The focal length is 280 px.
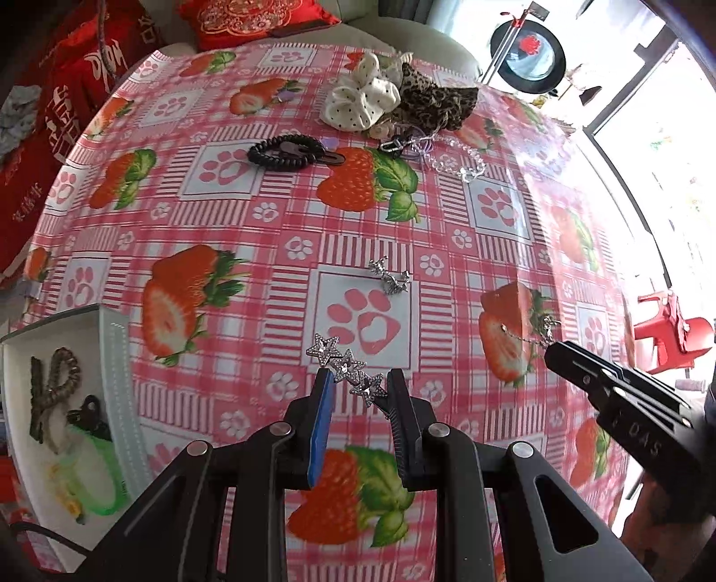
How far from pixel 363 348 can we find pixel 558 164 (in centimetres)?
38.5

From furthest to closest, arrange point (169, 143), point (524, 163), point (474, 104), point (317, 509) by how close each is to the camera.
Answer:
point (524, 163)
point (474, 104)
point (169, 143)
point (317, 509)

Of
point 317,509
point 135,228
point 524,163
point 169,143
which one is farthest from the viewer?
point 524,163

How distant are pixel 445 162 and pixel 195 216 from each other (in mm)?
231

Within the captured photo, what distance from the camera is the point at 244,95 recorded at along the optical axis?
0.23 metres

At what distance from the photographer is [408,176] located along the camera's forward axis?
0.22 m

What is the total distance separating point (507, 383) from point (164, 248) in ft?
0.93

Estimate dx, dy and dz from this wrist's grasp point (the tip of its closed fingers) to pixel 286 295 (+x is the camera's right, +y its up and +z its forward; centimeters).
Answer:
(-4.9, 4.2, 4.6)

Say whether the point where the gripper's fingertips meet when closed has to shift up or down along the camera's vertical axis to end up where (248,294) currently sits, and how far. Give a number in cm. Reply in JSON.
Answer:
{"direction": "up", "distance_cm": 4.2}

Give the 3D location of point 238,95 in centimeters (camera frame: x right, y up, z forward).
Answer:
(-14.1, 24.3, 22.6)

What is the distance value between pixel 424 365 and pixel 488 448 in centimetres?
11.2

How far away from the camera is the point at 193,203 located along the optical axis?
183mm

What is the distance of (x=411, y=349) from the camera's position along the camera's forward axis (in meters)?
0.18

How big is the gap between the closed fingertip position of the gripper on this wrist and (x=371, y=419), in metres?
0.05

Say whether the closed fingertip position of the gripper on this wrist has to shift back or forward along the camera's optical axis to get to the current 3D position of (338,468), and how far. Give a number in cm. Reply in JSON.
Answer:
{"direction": "forward", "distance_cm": 2.2}

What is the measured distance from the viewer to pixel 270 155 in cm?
19.5

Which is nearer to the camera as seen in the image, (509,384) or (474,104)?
(509,384)

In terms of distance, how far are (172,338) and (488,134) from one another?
1.257 ft

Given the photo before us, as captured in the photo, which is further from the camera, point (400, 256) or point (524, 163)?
point (524, 163)

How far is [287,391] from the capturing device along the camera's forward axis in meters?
0.16

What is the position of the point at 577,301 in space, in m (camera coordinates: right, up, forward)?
(0.223, 0.005, 0.221)

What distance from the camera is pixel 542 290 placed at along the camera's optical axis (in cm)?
21.3

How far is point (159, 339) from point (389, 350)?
161 mm

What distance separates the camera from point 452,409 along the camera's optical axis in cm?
17.3

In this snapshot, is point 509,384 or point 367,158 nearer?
point 509,384

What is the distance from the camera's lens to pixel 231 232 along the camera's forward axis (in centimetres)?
18.0

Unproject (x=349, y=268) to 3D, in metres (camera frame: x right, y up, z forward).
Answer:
(-0.008, 0.026, 0.188)
